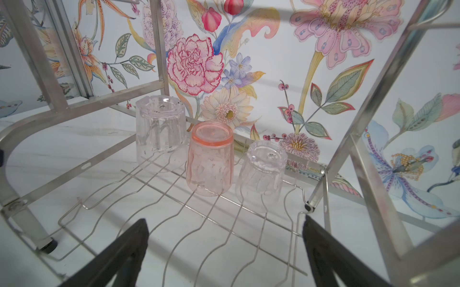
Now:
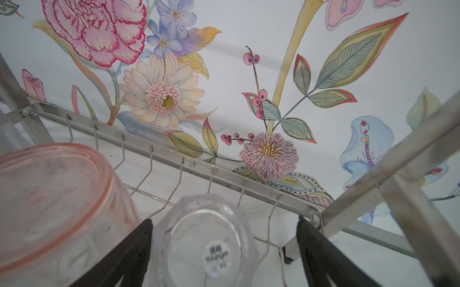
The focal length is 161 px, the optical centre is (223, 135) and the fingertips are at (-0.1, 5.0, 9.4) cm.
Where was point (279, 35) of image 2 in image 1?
[299, 74]
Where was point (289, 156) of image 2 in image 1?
[312, 150]
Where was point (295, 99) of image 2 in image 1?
[313, 109]
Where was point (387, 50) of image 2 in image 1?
[367, 78]
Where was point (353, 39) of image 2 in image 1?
[344, 73]
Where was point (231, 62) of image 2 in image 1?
[270, 89]
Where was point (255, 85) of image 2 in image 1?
[286, 102]
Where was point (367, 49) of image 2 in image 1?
[354, 78]
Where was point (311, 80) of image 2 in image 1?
[322, 97]
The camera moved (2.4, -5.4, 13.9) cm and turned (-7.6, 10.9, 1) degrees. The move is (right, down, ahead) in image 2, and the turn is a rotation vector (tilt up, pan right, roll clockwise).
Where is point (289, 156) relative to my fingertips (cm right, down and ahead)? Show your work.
Match in image 1: (312, 150)
Lens distortion: small
Without the rotation = (312, 150) rotated by (7.6, -10.9, -1) degrees = (275, 127)
Disparity in y = 127 - 156 = -29 px
Pixels from centre = 127 - 135 = -8 px
Depth = (focal length * move down - pixels from centre * move ahead) / disparity = (161 * (-5.4) - (-8) * 13.9) / (-29) = (-869.4 - (-111.2)) / (-29) = -758.2 / (-29) = 26.1 cm
Right of the camera ≈ 10.6 cm
Down from the camera ≈ 3.1 cm
From the fingertips = (right, down, depth) - fingertips = (10.6, 3.1, 26.1) - (-0.1, 5.0, 9.4) = (10.7, -1.9, 16.7) cm
If I closed now, would that point be between the fingertips? no
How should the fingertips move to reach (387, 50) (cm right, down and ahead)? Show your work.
Match in image 1: (367, 78)
Lens distortion: small
Without the rotation = (367, 78) rotated by (7.6, -10.9, -1) degrees = (324, 60)
Disparity in x = 324 - 387 = -63 px
Pixels from centre = 324 - 223 = 101 px
Depth = (focal length * move right - pixels from centre * move ahead) / disparity = (161 * 2.4 - 101 * 13.9) / (-63) = (386.4 - 1403.9) / (-63) = -1017.5 / (-63) = 16.2 cm
Right of the camera ≈ 16.5 cm
Down from the camera ≈ -8.0 cm
From the fingertips = (right, down, depth) - fingertips = (16.5, -8.0, 16.2) - (-0.1, 5.0, 9.4) = (16.6, -13.0, 6.8) cm
If I closed now, would that point be between the fingertips? no
